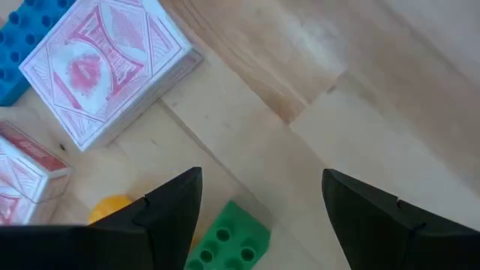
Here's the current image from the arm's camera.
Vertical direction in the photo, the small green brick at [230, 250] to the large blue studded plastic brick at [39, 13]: up.
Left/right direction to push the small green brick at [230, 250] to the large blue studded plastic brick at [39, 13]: left.
